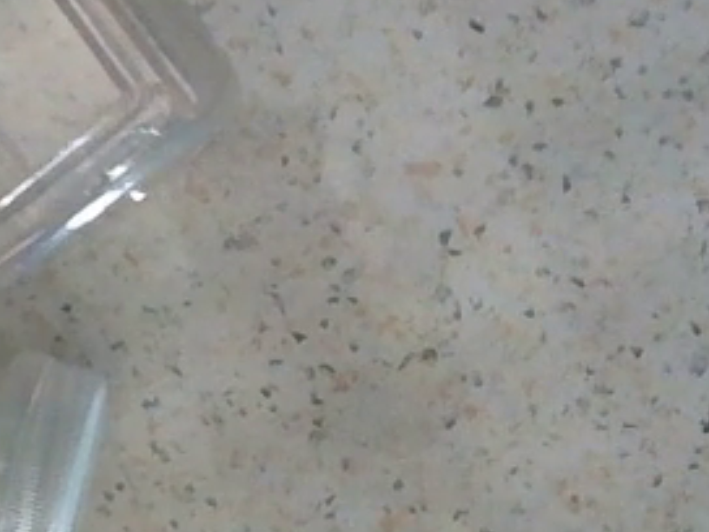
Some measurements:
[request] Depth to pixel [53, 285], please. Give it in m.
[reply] 0.212
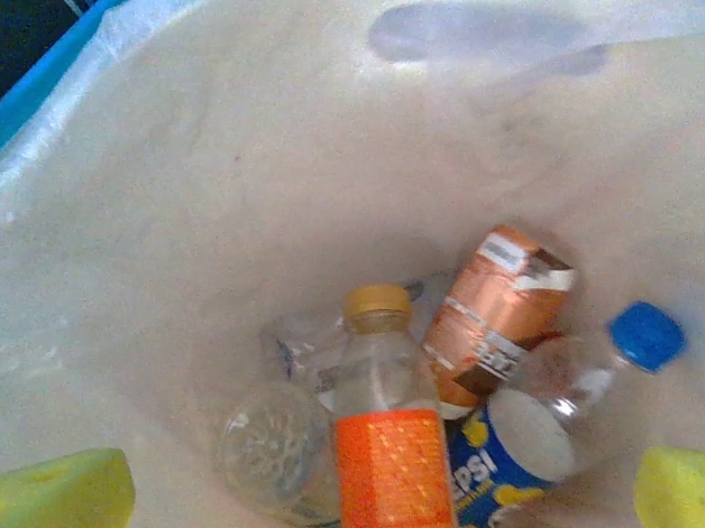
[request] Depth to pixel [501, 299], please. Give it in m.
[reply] 0.277
